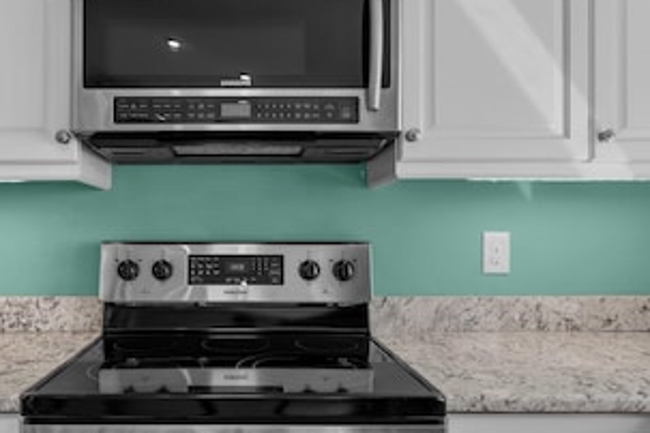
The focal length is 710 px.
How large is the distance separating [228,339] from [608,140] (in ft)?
3.37

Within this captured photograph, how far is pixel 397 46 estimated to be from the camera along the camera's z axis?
5.33ft

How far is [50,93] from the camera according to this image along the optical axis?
1577 mm

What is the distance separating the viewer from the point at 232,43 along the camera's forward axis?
155 cm

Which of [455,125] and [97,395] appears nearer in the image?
[97,395]

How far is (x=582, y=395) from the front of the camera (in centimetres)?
133

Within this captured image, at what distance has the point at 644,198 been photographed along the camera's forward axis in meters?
2.09

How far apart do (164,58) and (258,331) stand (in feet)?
2.44

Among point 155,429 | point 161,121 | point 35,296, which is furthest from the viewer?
point 35,296

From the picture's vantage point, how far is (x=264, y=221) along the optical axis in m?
1.97

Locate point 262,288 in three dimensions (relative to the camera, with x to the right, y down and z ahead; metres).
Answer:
(-0.17, 0.19, 1.85)

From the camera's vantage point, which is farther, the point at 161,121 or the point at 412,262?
the point at 412,262

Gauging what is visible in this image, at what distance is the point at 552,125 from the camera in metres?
1.70

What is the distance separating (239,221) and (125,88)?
1.85 feet

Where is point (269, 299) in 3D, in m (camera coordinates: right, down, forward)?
(-0.15, 0.22, 1.84)

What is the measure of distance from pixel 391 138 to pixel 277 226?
479mm

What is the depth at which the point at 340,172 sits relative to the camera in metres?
2.01

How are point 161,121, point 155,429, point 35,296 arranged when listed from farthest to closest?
point 35,296 > point 161,121 > point 155,429

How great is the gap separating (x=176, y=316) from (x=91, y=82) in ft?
2.16

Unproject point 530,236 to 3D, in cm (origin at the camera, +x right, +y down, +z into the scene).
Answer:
(56, 6, 206)

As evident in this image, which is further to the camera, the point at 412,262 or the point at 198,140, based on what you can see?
the point at 412,262

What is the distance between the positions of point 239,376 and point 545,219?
1.07 meters

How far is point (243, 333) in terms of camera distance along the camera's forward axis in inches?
72.5
